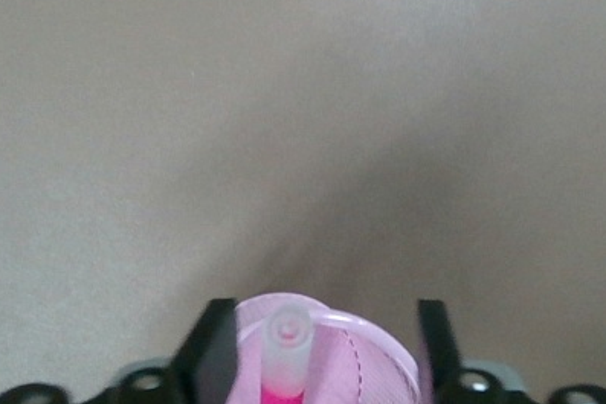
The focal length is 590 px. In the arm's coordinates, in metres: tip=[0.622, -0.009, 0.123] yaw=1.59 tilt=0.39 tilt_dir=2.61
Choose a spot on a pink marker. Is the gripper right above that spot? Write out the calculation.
Pink marker: at (289, 330)
Spot straight below the gripper: (319, 347)
Offset right in the picture: about -0.008 m
Offset up in the picture: about 0.005 m
Picture right, in the arm's axes = (cos(yaw), sin(yaw)) = (cos(1.59), sin(1.59)) = (-0.019, 1.000)
Picture up, in the arm's axes = (-sin(yaw), cos(yaw)) = (-1.000, -0.019)
Move = offset right * picture right + offset up * picture up = -0.008 * (-0.019, 1.000) + 0.005 * (-1.000, -0.019) = (-0.005, -0.008) m
New position = tip + move = (0.622, -0.009) + (-0.005, -0.008) = (0.617, -0.017) m
Length of the move = sqrt((-0.005)^2 + (-0.008)^2) = 0.009 m
Lined up (within 0.02 m)? 0.009 < 0.02, so yes
